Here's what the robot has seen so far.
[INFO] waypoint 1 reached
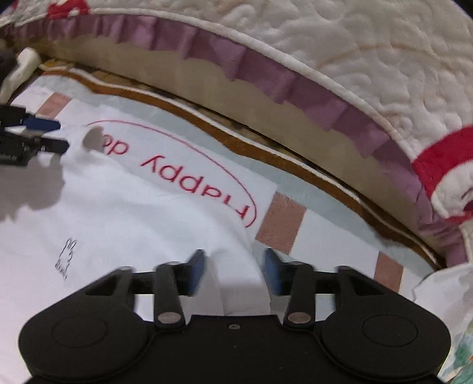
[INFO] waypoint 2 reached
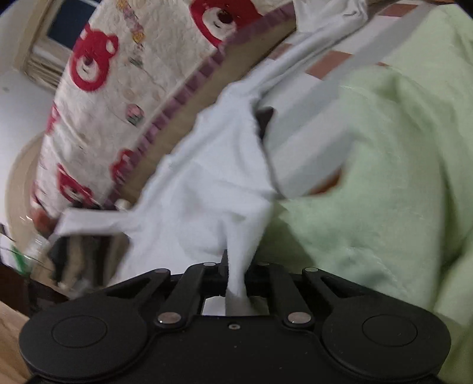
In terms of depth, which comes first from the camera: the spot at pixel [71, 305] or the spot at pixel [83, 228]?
The spot at pixel [71, 305]

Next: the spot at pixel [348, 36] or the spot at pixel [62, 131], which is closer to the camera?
The spot at pixel [348, 36]

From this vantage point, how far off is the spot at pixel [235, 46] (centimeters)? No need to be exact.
Approx. 51 centimetres

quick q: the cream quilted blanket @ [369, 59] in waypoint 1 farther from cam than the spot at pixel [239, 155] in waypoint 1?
Nope

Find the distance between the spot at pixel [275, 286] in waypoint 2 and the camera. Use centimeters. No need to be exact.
Approx. 8 centimetres

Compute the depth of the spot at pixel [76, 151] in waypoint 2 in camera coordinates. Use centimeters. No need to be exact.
Approx. 70 centimetres

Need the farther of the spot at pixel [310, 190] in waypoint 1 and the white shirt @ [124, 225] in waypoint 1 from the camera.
The spot at pixel [310, 190] in waypoint 1

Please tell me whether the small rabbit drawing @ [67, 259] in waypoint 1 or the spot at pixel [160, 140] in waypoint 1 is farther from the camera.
The spot at pixel [160, 140] in waypoint 1

